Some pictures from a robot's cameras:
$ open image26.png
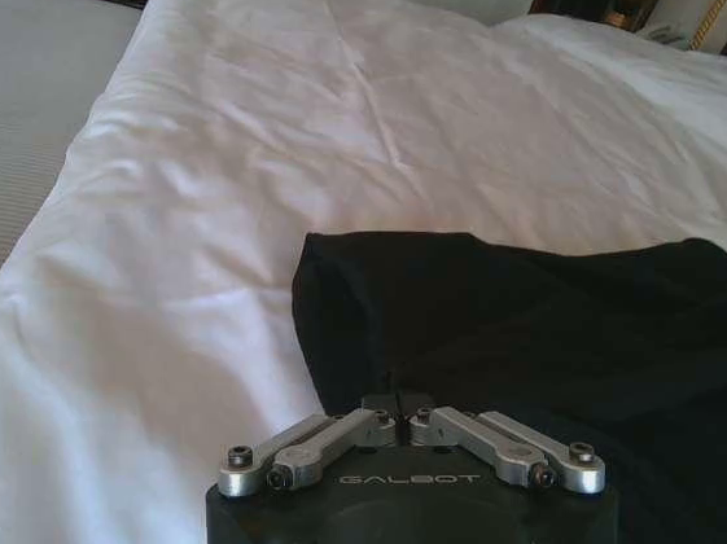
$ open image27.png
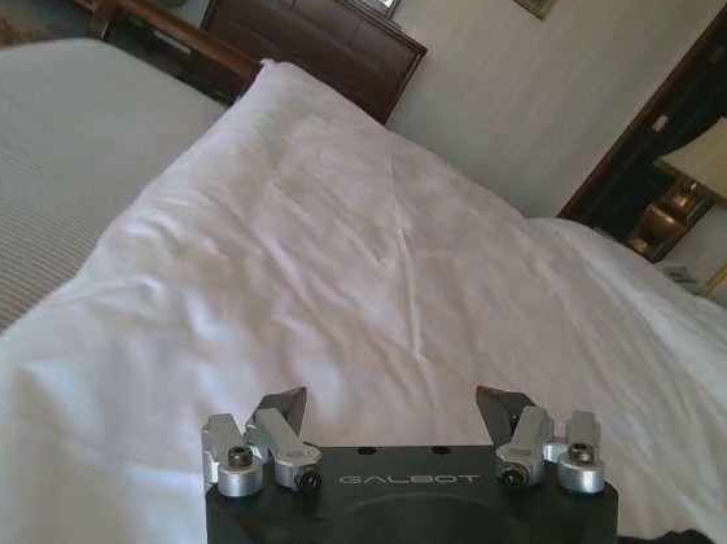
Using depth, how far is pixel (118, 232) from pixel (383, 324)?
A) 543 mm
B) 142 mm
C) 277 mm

C) 277 mm

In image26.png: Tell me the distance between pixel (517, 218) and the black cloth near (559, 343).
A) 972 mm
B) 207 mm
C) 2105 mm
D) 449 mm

B) 207 mm

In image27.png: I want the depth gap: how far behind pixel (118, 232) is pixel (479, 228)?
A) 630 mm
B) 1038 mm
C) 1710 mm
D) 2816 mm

A) 630 mm

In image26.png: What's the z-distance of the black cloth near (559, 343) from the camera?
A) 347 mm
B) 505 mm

A) 347 mm

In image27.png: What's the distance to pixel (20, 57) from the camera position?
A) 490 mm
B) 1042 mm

B) 1042 mm

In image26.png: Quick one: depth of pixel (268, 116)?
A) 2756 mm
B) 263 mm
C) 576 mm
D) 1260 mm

C) 576 mm

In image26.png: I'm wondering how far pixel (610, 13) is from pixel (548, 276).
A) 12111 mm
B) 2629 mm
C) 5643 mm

B) 2629 mm

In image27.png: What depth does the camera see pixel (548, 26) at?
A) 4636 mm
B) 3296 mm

B) 3296 mm

